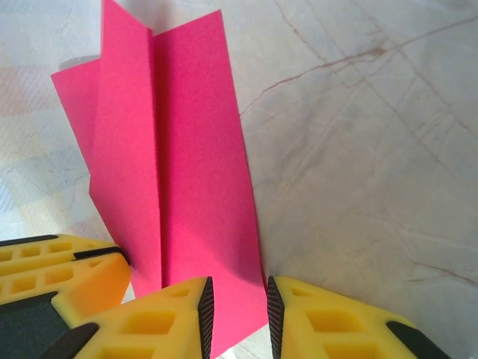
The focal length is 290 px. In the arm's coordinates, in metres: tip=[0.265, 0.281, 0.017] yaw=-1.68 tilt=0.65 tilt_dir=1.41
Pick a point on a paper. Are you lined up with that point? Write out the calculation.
Paper: pixel (203, 235)
Going straight down, the gripper lands at: (252, 279)
Offset right in the picture ≈ -0.020 m
Offset up in the picture ≈ 0.010 m
Picture right, in the arm's axes = (cos(yaw), sin(yaw)) = (cos(-1.68), sin(-1.68)) = (-0.109, -0.994)
Picture up, in the arm's axes = (-sin(yaw), cos(yaw)) = (0.994, -0.109)
Move = offset right × picture right + offset up × picture up = -0.020 × (-0.109, -0.994) + 0.010 × (0.994, -0.109) = (0.012, 0.019) m
New position = tip + move = (0.265, 0.281) + (0.012, 0.019) = (0.277, 0.300) m
Distance to move = √(0.012² + 0.019²) = 0.022 m
Lined up (within 0.02 m)? 0.022 ≥ 0.02, so no
